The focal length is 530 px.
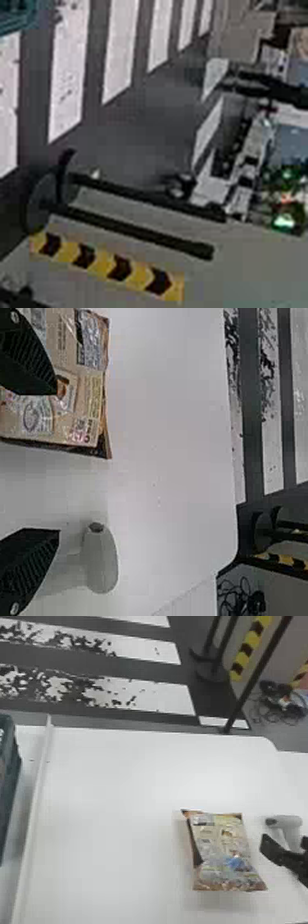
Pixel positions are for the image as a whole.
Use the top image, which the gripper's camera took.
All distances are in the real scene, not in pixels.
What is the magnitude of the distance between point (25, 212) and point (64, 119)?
54.9 centimetres

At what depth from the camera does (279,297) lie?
104.14 inches

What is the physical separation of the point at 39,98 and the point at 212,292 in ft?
3.932

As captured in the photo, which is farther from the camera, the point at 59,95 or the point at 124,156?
the point at 124,156

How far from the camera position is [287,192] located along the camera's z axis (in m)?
11.178

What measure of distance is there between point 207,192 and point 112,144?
2767mm

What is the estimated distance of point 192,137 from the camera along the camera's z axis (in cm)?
695.0

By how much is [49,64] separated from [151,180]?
2.838 meters

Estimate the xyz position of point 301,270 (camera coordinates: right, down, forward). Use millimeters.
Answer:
(700, 566, 2872)

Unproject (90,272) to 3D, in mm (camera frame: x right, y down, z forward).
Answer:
(-323, 588, 2665)

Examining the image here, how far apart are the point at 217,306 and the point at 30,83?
1.316 meters

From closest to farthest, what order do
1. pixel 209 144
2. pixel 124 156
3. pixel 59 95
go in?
pixel 59 95, pixel 124 156, pixel 209 144

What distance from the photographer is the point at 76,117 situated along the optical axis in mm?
2969

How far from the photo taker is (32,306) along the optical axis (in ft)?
6.019

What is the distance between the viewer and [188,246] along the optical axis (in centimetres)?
246.7

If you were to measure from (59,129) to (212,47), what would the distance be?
419.5 cm

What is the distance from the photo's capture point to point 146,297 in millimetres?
2640

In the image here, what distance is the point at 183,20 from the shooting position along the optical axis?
4952mm

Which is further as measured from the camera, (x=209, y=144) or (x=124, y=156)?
(x=209, y=144)

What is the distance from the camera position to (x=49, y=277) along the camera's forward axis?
2.778 m

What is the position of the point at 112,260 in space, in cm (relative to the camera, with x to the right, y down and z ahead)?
(-21.3, 51.8, 263.8)

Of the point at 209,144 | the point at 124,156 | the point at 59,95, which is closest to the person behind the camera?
the point at 59,95
